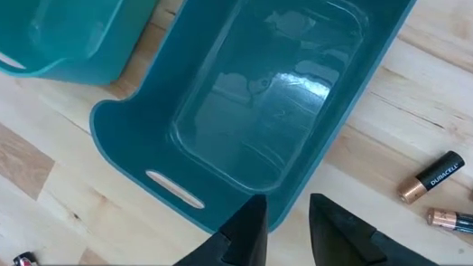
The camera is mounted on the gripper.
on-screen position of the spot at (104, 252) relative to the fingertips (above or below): Below
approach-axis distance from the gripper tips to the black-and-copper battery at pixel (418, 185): 9 centimeters
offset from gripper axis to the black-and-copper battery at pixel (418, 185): Right 10 centimeters, down 4 centimeters
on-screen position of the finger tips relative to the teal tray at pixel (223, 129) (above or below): Below
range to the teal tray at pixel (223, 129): 25 centimeters
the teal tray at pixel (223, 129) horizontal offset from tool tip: Left 4 centimeters
